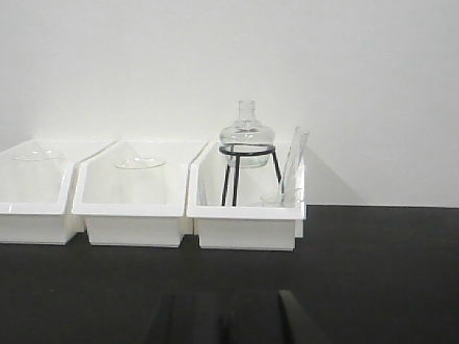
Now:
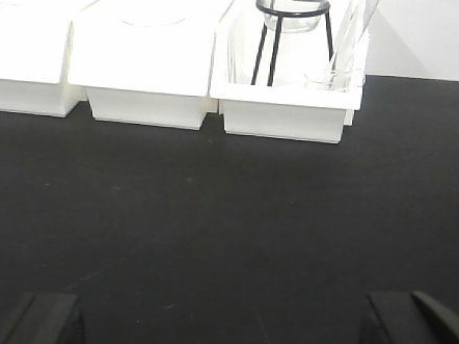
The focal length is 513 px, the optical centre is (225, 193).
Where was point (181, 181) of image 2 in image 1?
[164, 282]
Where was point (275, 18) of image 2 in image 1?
[234, 157]
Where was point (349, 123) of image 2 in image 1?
[300, 235]
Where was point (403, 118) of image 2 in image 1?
[345, 232]
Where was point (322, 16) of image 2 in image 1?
[270, 155]
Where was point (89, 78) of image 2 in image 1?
[88, 209]
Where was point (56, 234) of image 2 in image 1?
[61, 323]
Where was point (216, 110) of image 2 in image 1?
[192, 230]
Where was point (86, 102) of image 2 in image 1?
[84, 232]
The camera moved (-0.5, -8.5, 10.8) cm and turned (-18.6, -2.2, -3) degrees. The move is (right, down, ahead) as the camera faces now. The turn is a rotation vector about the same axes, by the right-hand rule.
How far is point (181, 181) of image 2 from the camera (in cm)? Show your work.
In image 1: (164, 282)
Lens distortion: small
With the camera's turn undone = (164, 282) rotated by (18.6, 2.2, 3) degrees = (184, 111)
Parallax in y = 111 - 181 = -70 px
Pixels from centre = 111 - 193 = -82 px
Depth = (focal length * move down - pixels from centre * move ahead) / parallax = (513 * (-8.5) - (-82) * 10.8) / (-70) = (-4360.5 - (-885.6)) / (-70) = -3474.9 / (-70) = 49.6 cm
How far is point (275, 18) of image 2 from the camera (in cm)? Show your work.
In image 1: (234, 157)
Lens distortion: small
With the camera's turn undone = (234, 157) rotated by (18.6, 2.2, 3) degrees = (262, -20)
Parallax in y = -20 - 18 = -38 px
Pixels from centre = -20 - 193 = -213 px
Depth = (focal length * move down - pixels from centre * move ahead) / parallax = (513 * (-8.5) - (-213) * 10.8) / (-38) = (-4360.5 - (-2300.4)) / (-38) = -2060.1 / (-38) = 54.2 cm
